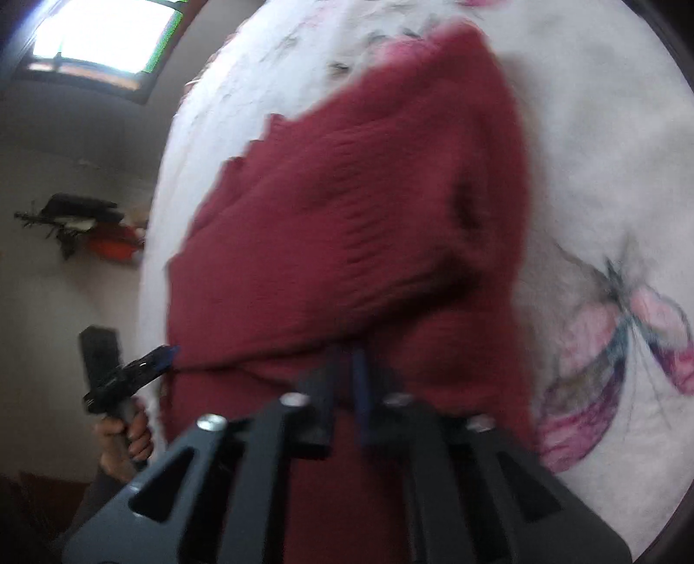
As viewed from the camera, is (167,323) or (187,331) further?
(167,323)

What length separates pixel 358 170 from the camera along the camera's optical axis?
0.355ft

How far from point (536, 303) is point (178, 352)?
330mm

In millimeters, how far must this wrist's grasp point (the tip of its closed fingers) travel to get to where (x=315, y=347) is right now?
20

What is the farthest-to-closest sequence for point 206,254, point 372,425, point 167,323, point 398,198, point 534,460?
point 167,323
point 206,254
point 398,198
point 372,425
point 534,460

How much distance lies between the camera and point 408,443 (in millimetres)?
60

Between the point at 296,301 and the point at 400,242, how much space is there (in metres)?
0.057

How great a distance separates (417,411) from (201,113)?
0.853 m

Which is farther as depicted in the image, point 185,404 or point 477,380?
point 185,404

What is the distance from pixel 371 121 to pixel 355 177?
0.032 m

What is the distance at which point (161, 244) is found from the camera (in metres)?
0.515

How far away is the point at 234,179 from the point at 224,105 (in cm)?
36.5

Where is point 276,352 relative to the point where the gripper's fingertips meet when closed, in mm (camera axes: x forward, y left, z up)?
(5, 39, 1)

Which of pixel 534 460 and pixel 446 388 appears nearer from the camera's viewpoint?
pixel 534 460

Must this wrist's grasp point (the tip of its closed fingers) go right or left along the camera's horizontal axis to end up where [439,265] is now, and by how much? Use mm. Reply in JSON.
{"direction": "right", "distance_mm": 28}

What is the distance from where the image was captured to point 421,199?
0.087 metres

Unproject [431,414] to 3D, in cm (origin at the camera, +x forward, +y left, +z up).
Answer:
(6.8, -2.4, -3.8)

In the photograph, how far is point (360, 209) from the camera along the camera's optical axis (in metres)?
0.106

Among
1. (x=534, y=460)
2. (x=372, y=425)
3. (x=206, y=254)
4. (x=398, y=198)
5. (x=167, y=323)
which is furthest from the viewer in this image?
(x=167, y=323)

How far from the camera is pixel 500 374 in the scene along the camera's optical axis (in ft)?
0.236

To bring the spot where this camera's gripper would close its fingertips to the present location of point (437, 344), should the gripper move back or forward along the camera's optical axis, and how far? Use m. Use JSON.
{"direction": "back", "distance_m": 0.047}

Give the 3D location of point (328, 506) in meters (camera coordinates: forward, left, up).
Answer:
(0.104, 0.011, -0.117)

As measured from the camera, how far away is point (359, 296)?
3.89 inches

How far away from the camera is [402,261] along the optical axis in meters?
0.089

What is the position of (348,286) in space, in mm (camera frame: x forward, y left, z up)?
(102, 0, 0)

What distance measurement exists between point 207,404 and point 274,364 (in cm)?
12.6

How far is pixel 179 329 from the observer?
0.856 ft
